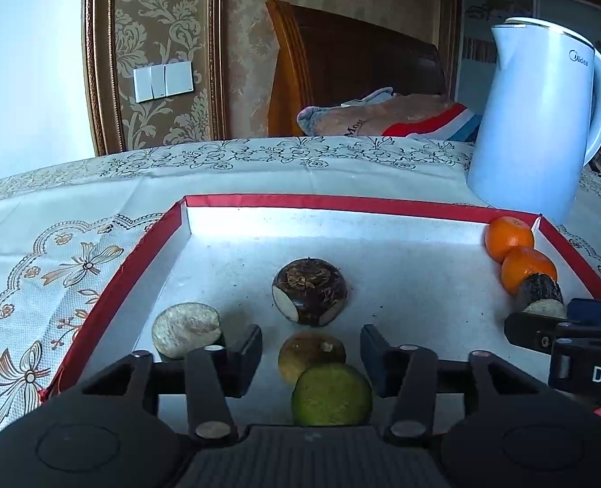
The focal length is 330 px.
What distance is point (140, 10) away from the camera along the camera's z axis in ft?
1.973

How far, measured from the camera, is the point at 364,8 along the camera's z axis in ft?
4.458

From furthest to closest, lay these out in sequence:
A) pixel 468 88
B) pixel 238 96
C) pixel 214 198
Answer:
pixel 468 88 → pixel 238 96 → pixel 214 198

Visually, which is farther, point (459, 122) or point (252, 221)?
point (459, 122)

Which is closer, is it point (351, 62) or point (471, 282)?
point (471, 282)

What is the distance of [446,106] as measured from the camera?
152.0 cm

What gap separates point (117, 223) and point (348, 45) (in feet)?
4.265

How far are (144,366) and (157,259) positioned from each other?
0.141 m

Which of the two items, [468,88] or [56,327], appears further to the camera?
[468,88]

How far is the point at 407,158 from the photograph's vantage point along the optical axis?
0.460 meters

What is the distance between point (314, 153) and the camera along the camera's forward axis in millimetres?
457

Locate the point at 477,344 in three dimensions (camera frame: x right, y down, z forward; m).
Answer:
(0.104, 0.059, 0.170)

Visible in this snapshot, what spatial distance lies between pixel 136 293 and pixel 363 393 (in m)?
0.143

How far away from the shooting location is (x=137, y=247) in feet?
0.638

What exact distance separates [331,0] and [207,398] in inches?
61.51

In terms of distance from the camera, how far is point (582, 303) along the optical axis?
0.151 m

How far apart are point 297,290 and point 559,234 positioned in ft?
0.745

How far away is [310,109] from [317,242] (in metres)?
0.918

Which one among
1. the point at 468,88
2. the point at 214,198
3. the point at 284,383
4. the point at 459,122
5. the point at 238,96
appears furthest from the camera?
the point at 468,88

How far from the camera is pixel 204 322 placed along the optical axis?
0.149 m

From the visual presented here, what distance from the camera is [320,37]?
1.082m

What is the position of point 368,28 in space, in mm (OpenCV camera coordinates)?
(323, -1054, 1354)

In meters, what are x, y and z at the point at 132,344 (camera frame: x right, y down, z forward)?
(-0.097, 0.057, 0.168)
